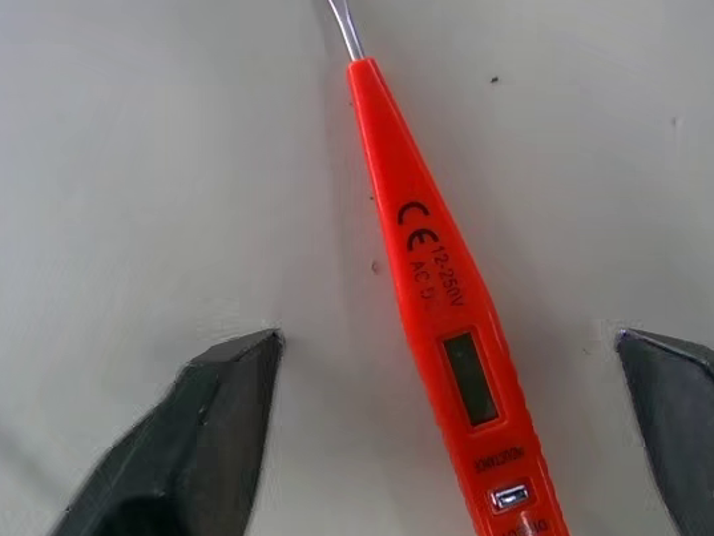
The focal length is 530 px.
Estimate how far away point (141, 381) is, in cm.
9.6
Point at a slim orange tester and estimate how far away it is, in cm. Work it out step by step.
Pixel: (455, 346)
Opposite edges: (401, 307), (480, 281)
Size in pixels = sqrt((480 - 401)^2 + (307 - 281)^2) = 83 px
True size: about 1.5 cm
Depth = focal length * true size / size in pixels = 530 * 1.5 / 83 = 9.6 cm
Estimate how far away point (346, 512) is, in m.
0.099
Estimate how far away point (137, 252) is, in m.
0.092
